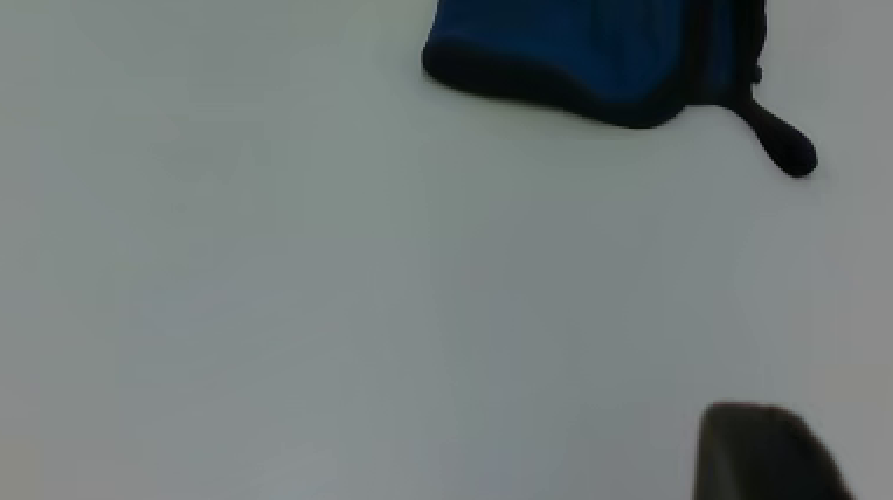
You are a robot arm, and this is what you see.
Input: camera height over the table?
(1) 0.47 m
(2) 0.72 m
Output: 1
